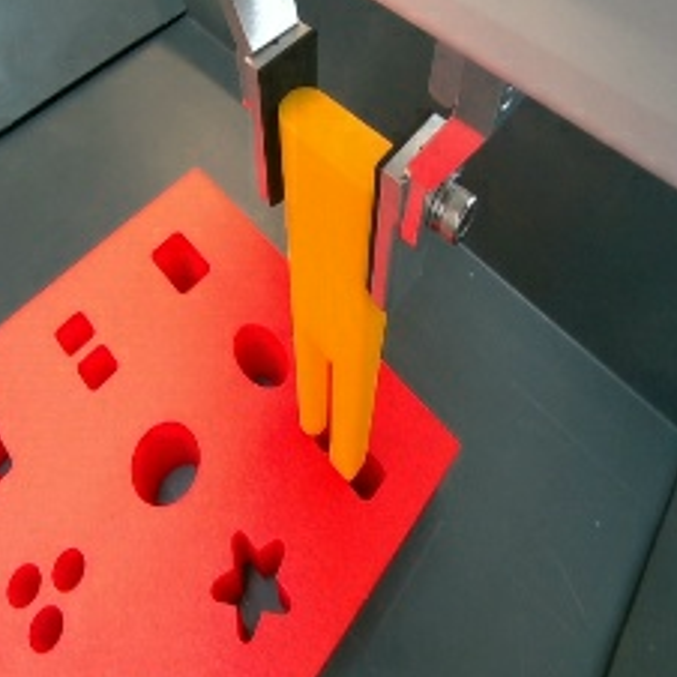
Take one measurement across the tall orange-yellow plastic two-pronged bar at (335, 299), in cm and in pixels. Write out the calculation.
True span ≈ 12.8 cm
Endpoints: (335, 103), (335, 465)
Span in pixels = 465 − 103 = 362 px
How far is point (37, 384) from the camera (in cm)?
25.4
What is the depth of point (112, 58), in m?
0.456
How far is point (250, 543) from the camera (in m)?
0.226
